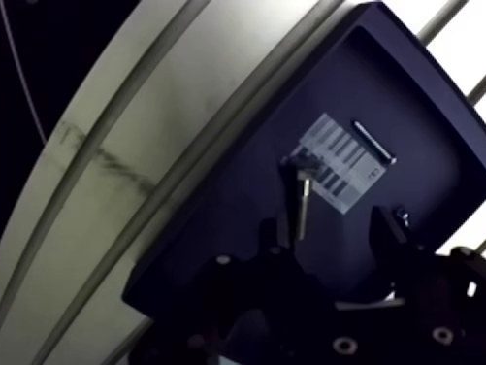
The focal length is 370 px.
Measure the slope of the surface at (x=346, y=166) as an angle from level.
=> 1°
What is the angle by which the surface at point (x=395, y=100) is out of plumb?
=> 90°
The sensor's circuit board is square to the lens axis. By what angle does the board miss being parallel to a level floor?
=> 23°
